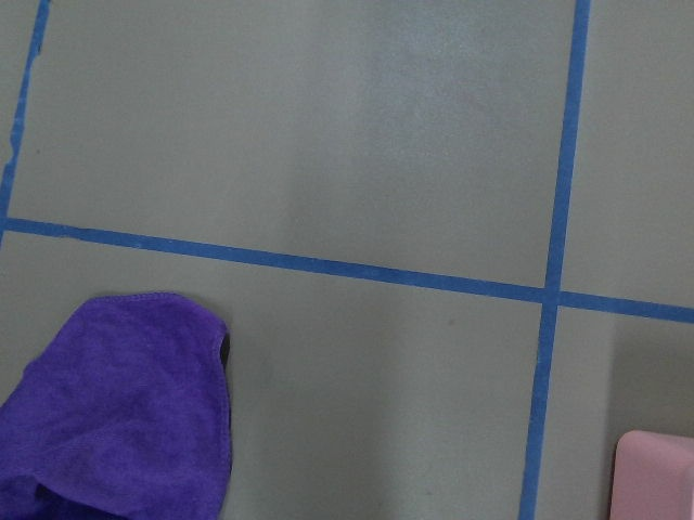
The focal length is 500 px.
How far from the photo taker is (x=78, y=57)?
14.99 inches

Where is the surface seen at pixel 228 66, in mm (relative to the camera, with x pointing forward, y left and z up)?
(369, 88, 141)

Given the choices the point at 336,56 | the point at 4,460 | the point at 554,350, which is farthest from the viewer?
the point at 336,56

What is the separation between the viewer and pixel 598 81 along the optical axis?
1.122 ft

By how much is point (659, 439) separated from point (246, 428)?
257 millimetres

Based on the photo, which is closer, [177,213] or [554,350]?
[554,350]

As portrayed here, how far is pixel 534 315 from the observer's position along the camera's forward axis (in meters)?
0.332

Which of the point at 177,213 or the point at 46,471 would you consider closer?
the point at 46,471

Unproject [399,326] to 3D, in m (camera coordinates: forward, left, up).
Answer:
(0.340, -0.035, -0.046)

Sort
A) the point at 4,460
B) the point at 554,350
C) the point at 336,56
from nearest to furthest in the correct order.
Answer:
the point at 4,460
the point at 554,350
the point at 336,56

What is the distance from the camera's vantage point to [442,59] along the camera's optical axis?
1.160ft

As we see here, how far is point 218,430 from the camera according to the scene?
33.7 centimetres

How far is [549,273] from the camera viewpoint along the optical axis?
1.094 ft

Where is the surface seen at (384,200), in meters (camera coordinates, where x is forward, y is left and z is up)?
(0.349, -0.025, 0.040)

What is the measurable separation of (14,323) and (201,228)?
0.157 m

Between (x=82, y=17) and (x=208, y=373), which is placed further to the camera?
(x=82, y=17)

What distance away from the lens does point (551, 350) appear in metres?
0.329

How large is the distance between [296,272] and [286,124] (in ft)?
0.352

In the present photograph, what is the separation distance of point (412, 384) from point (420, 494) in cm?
7.1

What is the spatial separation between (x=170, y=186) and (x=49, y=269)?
109 mm

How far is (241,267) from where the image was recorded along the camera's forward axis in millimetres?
354

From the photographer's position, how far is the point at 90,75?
378 millimetres

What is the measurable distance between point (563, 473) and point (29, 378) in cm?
34.1
